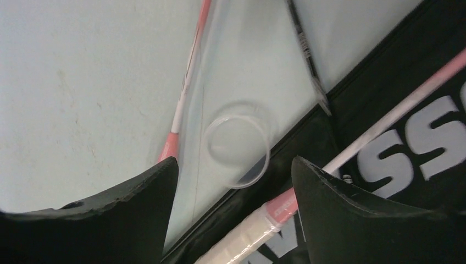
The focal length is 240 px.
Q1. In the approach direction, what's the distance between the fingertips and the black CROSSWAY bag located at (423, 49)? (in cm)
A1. 7.2 cm

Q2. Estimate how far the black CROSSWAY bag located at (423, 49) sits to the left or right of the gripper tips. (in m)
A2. 0.137 m to the right

